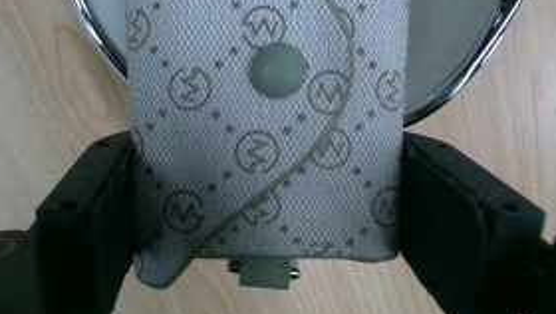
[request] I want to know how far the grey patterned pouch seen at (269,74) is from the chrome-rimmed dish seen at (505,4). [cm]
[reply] Approx. 6.9 centimeters.
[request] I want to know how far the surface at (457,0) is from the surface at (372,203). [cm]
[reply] Approx. 6.6 centimeters.
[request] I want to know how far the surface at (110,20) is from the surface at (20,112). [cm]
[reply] Approx. 9.2 centimeters.
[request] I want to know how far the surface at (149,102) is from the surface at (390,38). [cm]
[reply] Approx. 4.8 centimeters.
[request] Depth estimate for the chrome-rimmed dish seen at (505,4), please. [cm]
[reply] Approx. 11.2 centimeters.
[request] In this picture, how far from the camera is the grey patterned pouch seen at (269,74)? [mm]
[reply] Approx. 82 millimeters.
